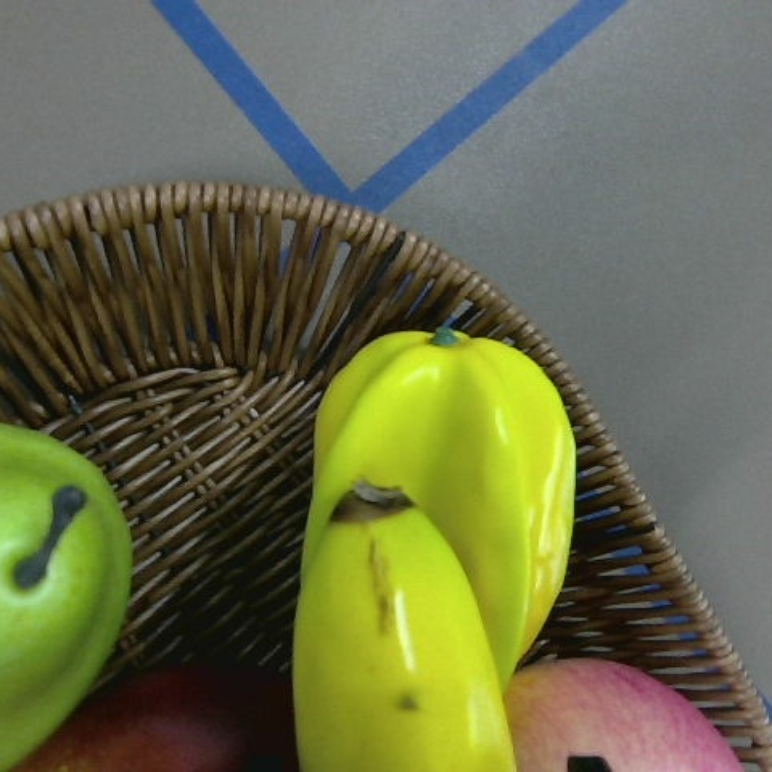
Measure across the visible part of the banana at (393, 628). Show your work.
Physical size: about 3.4 cm
Endpoints: (295, 628), (481, 628)
Size in pixels = 481 - 295 = 186 px
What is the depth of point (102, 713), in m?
0.157
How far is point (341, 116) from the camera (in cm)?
22.2
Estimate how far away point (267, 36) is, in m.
0.217
